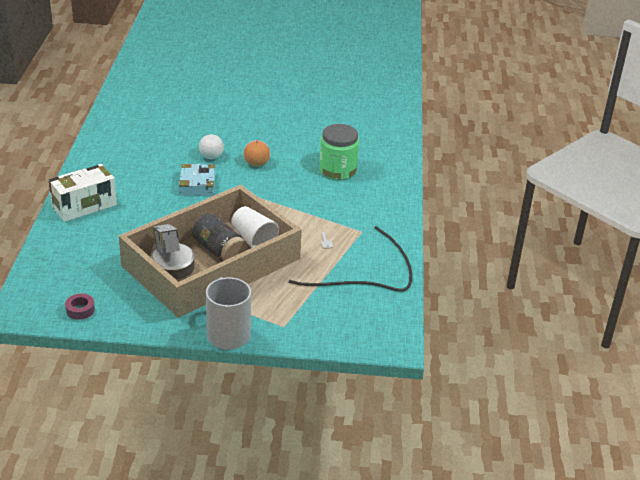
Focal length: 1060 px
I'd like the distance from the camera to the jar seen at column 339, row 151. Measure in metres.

2.35

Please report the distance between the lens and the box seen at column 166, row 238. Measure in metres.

2.05

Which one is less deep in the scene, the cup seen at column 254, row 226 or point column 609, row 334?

cup seen at column 254, row 226

